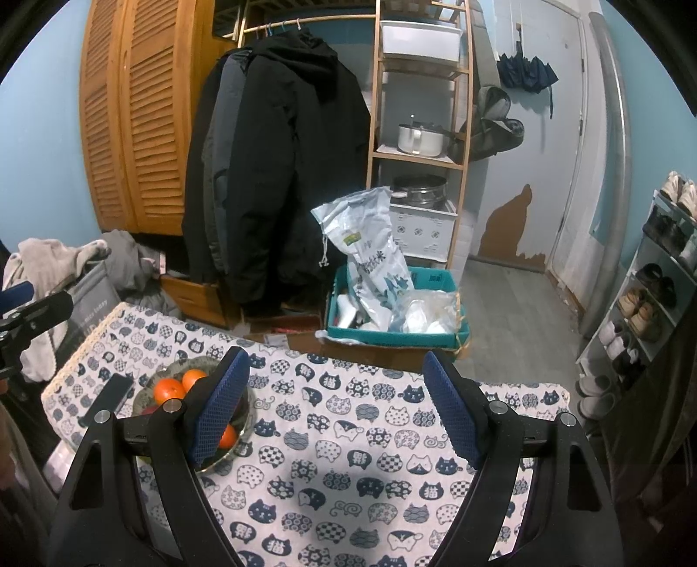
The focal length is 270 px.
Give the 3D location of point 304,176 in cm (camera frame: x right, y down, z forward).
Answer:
(-7.8, -25.5, 61.3)

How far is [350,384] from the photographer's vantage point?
0.452 m

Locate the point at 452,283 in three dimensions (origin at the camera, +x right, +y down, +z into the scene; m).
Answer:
(0.336, 0.003, 0.733)

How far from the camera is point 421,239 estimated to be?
0.780 meters

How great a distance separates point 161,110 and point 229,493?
0.955 metres

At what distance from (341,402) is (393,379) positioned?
0.099m

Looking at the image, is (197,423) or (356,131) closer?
(197,423)

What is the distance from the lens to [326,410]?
0.412m

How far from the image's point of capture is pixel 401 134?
2.376 feet

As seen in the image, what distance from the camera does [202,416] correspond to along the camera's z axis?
2.75 inches

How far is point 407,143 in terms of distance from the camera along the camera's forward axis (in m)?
0.713

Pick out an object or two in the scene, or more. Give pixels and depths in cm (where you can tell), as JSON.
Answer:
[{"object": "shoe rack", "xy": [654, 297]}, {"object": "bowl", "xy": [246, 415], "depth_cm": 37.7}, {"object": "dark phone", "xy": [111, 395]}]

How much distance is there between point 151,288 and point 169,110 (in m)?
0.693

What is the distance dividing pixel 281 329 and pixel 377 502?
0.702 metres

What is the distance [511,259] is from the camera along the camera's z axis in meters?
1.523

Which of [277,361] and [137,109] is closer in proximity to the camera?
[277,361]

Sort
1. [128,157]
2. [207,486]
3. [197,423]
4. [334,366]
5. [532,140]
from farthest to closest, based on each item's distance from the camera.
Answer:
[532,140]
[128,157]
[334,366]
[207,486]
[197,423]

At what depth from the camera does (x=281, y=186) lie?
23.66 inches
